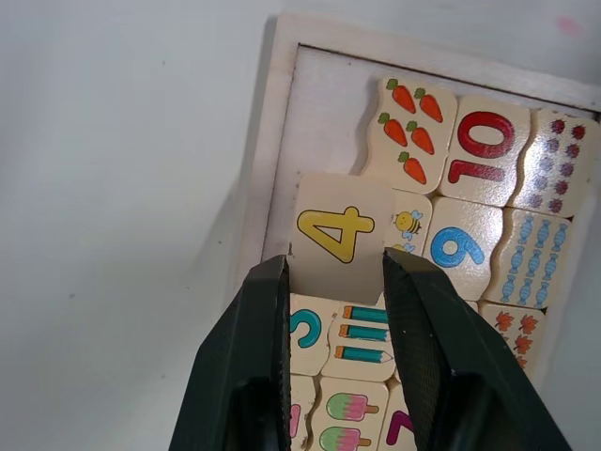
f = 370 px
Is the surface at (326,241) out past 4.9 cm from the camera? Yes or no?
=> yes
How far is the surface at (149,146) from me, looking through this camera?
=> about 12.1 cm
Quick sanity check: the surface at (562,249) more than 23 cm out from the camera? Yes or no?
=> no
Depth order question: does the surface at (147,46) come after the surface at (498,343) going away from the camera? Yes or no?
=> yes
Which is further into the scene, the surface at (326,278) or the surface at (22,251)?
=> the surface at (22,251)
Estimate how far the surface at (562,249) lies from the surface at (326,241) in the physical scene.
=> about 10.1 cm
